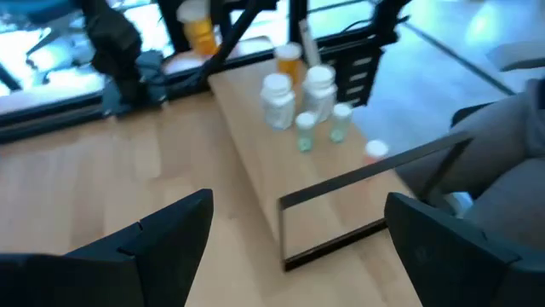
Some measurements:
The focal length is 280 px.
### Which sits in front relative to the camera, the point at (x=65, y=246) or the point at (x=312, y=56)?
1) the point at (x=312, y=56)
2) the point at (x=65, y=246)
2

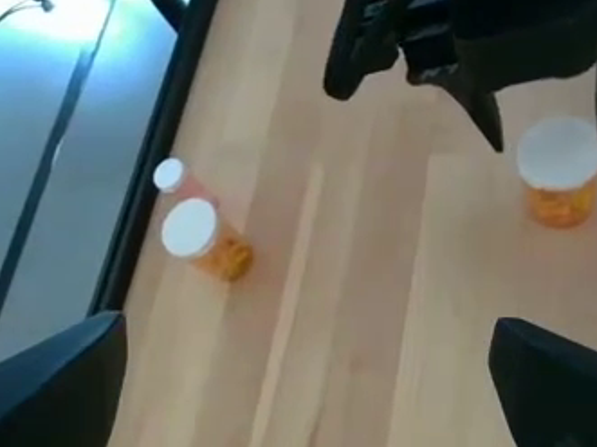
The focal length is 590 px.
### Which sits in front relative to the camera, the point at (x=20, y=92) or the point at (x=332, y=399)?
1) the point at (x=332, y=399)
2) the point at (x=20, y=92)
1

